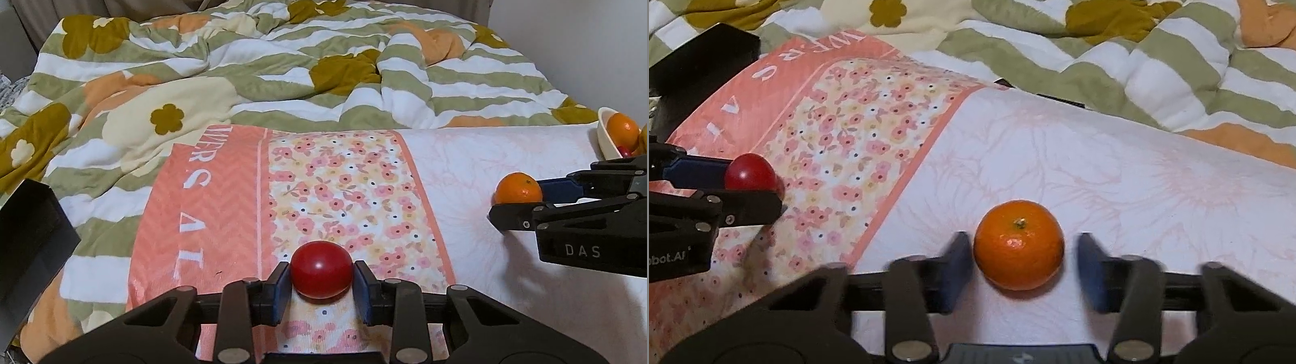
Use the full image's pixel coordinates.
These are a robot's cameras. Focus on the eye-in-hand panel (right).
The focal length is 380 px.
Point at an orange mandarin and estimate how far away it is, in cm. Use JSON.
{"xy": [1019, 245], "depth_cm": 14.1}
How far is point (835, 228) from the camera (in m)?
0.172
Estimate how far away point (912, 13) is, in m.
0.587
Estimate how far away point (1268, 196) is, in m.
0.183
